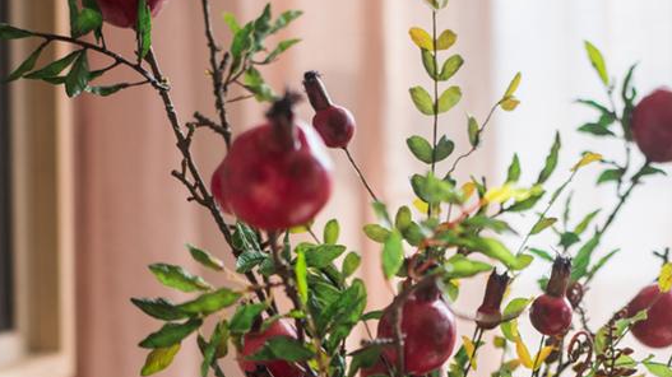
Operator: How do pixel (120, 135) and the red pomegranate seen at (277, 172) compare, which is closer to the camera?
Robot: The red pomegranate seen at (277, 172).
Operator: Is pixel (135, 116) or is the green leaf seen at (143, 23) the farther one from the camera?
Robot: Pixel (135, 116).
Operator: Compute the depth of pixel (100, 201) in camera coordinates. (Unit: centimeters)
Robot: 217 centimeters.
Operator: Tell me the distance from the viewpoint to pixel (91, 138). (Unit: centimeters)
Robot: 217 centimeters.
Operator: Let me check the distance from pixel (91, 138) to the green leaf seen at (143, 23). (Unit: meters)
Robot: 1.00 meters.
